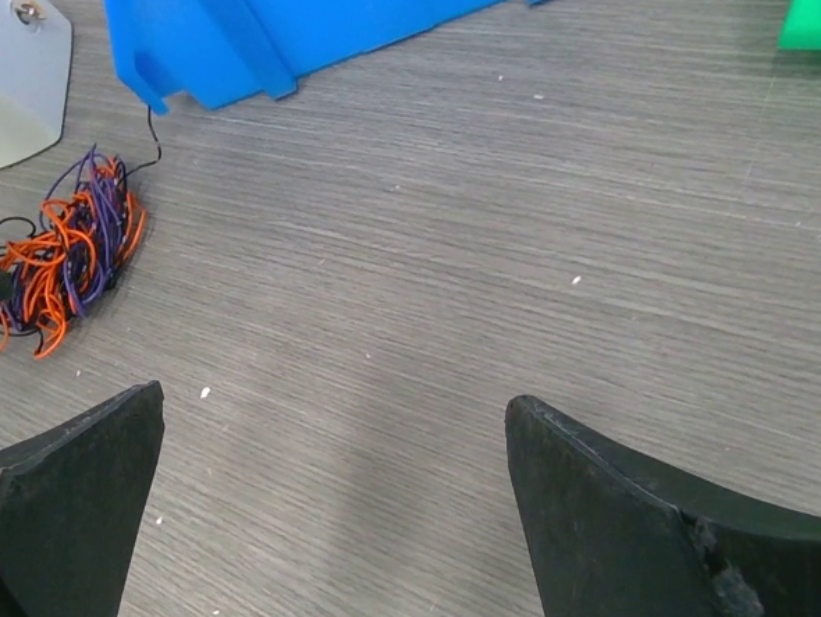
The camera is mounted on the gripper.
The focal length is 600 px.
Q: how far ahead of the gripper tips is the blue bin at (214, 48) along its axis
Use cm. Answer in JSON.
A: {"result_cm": 21.0}
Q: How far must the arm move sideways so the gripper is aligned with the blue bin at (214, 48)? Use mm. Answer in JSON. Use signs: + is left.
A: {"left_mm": 60}
